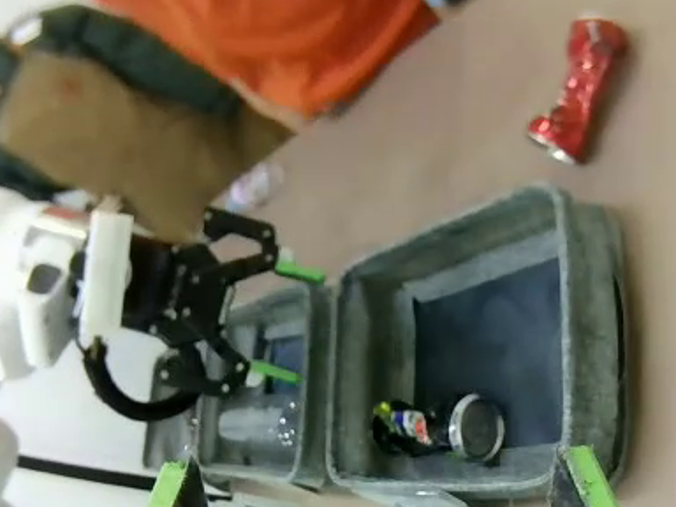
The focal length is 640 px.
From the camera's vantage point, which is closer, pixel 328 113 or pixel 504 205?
pixel 504 205

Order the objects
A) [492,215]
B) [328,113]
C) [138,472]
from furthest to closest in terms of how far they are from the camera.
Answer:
[138,472] → [328,113] → [492,215]

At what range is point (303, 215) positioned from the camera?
97.7 cm

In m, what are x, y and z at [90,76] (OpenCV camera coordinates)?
(-0.594, -0.429, 1.431)

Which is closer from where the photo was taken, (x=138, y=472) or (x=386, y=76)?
(x=386, y=76)

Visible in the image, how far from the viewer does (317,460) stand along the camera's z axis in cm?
63.8

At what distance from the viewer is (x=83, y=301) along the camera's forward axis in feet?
1.28

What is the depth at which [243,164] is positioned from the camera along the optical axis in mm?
1621

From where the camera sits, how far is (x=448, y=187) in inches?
27.02

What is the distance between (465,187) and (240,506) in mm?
870

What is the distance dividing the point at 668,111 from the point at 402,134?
1.268 ft

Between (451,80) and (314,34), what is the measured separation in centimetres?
22.9

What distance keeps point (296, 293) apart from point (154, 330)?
289 millimetres

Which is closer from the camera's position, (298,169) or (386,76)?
(386,76)

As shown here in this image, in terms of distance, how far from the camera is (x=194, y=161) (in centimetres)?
155.6

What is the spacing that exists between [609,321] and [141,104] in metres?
1.32

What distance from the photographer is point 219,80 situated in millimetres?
1537

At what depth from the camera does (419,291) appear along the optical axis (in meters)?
0.66

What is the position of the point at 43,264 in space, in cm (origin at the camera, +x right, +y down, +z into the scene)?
(-20.7, 0.6, 41.9)

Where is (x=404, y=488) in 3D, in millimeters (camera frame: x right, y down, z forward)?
(53, 191, 496)

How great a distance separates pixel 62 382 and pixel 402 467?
1172mm

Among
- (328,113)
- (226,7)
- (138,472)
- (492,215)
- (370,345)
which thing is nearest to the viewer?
(492,215)

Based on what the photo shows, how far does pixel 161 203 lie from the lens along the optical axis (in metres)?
1.55
